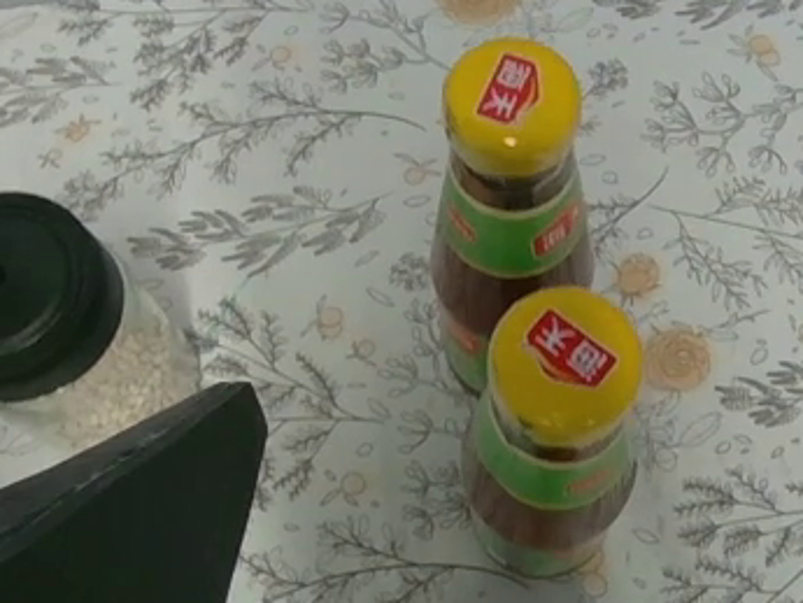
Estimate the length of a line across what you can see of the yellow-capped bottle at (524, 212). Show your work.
Actual size ≈ 4.1 cm
Edges: (437, 219), (583, 208)
Size in the image = √((583 − 437)² + (219 − 208)²) = 146 px
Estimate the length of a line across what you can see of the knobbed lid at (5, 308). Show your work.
Actual size ≈ 6.3 cm
Edges: (5, 194), (5, 401)
Size in the image = 401 − 194 = 207 px
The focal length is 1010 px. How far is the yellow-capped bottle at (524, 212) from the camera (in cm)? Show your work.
Depth = focal length × actual size ÷ size in the image = 1010 × 4.1 ÷ 146 = 28.4 cm
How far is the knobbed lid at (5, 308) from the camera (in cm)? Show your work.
Depth = focal length × actual size ÷ size in the image = 1010 × 6.3 ÷ 207 = 30.7 cm
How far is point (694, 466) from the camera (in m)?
0.397
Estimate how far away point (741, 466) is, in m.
0.398
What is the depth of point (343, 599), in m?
0.373
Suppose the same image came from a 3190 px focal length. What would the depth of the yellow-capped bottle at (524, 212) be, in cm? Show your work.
Depth = focal length × actual size ÷ size in the image = 3190 × 4.1 ÷ 146 = 89.6 cm
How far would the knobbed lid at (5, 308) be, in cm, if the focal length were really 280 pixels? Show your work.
Depth = focal length × actual size ÷ size in the image = 280 × 6.3 ÷ 207 = 8.5 cm
